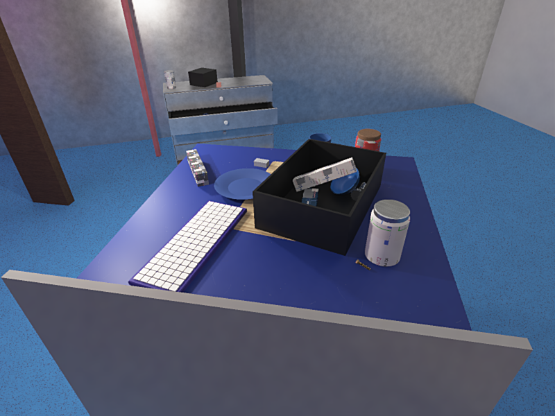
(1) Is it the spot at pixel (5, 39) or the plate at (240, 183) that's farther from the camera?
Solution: spot at pixel (5, 39)
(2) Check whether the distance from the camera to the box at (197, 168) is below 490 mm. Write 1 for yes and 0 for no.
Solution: 0
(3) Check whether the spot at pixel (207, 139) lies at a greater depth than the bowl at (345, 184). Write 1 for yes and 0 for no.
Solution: 1
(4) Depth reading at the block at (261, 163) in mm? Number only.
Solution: 1256
